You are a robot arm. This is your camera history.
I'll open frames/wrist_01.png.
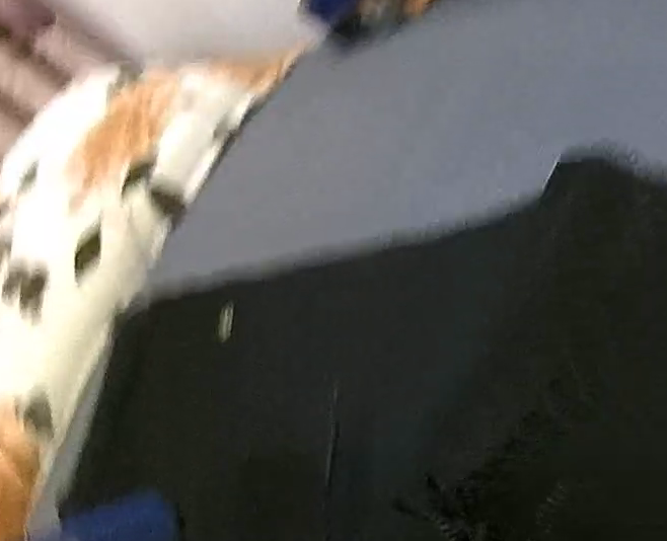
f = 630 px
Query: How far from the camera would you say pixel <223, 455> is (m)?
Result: 0.258
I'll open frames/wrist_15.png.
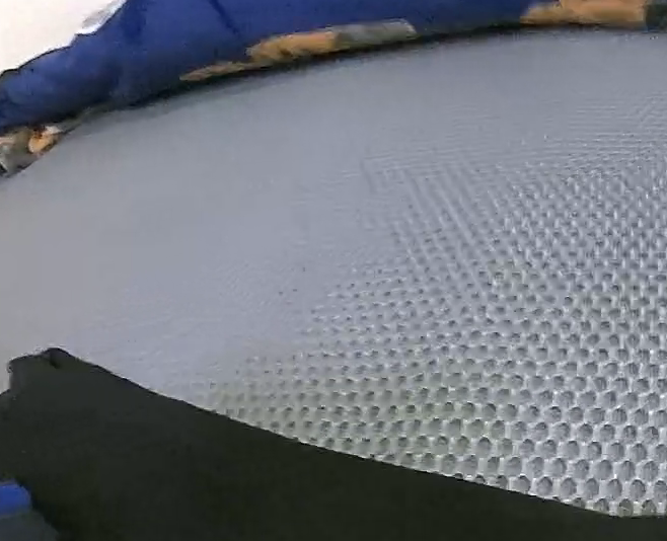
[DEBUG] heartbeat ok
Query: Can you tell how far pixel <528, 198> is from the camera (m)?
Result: 0.230
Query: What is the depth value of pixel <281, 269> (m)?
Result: 0.252
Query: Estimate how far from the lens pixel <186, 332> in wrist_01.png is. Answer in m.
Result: 0.339
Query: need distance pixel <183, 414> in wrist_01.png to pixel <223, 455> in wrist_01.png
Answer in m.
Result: 0.048
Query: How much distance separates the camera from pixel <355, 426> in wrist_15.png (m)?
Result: 0.182
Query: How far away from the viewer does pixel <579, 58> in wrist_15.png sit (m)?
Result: 0.306
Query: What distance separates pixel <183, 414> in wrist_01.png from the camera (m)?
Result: 0.297
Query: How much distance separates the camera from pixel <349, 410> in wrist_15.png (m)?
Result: 0.186
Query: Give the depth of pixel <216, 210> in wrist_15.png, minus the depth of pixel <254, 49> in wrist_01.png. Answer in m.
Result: -0.541
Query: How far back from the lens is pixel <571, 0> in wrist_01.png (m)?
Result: 0.341
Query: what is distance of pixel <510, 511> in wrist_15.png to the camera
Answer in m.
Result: 0.133
